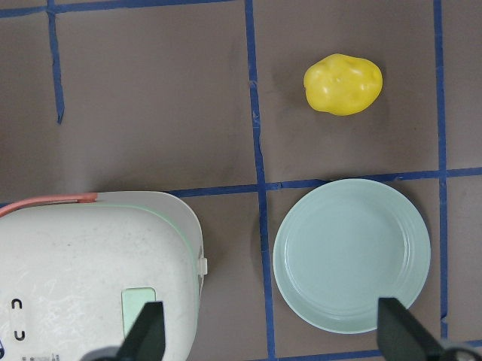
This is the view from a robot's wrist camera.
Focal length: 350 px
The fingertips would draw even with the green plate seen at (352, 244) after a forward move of 29.2 cm.
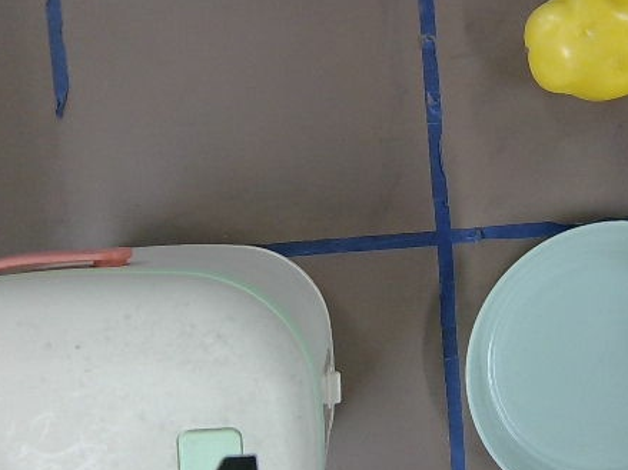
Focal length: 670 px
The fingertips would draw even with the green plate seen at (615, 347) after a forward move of 29.1 cm.
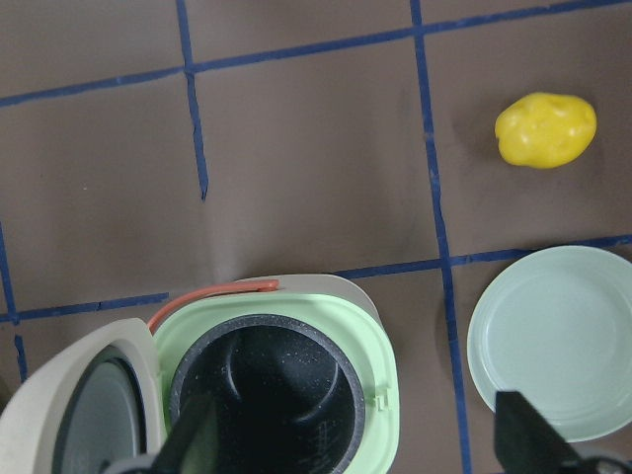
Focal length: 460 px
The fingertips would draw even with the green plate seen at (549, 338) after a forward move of 30.7 cm.
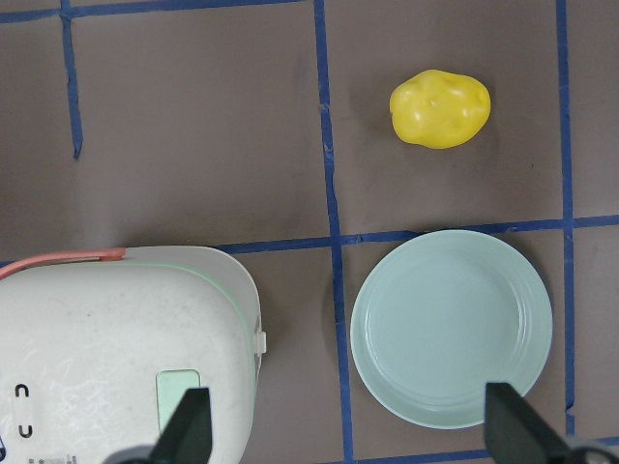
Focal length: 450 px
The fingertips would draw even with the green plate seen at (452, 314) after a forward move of 29.2 cm.
